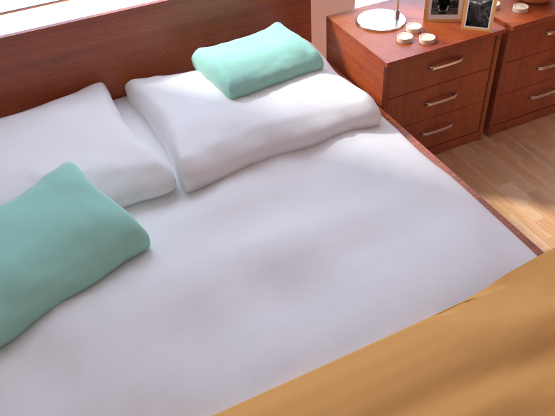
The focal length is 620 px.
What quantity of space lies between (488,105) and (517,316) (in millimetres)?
1170

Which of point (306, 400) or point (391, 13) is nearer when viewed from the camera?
point (306, 400)

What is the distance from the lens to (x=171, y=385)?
3.86 feet

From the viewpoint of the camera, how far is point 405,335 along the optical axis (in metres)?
1.19

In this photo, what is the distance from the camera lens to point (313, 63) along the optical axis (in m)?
1.82

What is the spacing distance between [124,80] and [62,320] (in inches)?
37.8

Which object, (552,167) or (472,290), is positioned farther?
(552,167)

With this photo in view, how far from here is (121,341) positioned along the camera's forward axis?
125 centimetres

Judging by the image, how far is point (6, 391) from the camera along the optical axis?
1.18 m

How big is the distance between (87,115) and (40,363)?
0.78m

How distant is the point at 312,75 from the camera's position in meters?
1.83

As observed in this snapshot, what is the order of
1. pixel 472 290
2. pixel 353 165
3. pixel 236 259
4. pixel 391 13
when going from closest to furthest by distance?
1. pixel 472 290
2. pixel 236 259
3. pixel 353 165
4. pixel 391 13

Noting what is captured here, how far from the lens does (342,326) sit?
4.08ft

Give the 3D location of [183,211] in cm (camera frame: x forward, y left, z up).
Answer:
(154, 23, -1)

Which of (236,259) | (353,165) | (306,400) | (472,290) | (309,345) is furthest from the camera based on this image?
(353,165)

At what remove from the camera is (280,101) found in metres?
1.75

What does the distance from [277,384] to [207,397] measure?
13 cm

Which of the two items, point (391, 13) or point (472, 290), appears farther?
point (391, 13)

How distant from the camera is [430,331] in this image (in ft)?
3.91

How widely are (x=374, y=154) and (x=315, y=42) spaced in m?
1.03

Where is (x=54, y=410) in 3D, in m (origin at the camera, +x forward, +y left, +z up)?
(1.15, 0.41, -0.37)

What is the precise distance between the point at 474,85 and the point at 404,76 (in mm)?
312

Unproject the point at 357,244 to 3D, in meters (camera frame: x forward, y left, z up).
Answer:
(1.44, -0.19, -0.08)
